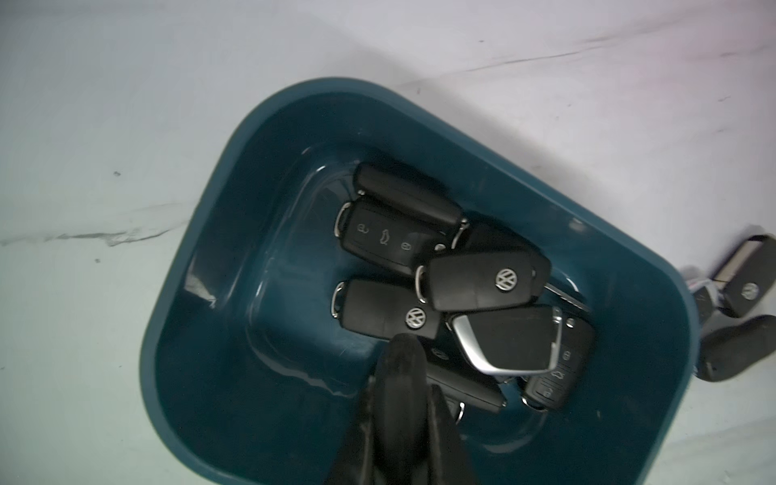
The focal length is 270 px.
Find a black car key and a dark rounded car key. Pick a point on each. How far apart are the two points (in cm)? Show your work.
Black car key: at (381, 310), depth ≈ 15.8 cm
Dark rounded car key: at (507, 340), depth ≈ 15.9 cm
Difference across the image ≈ 7.5 cm
Depth difference = 15.9 - 15.8 = 0.1 cm
Distance = √(difference across the image² + depth difference²) = √(7.5² + 0.1²) = 7.5 cm
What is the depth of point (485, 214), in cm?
16.7
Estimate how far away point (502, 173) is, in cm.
11.5
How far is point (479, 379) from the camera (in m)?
0.17
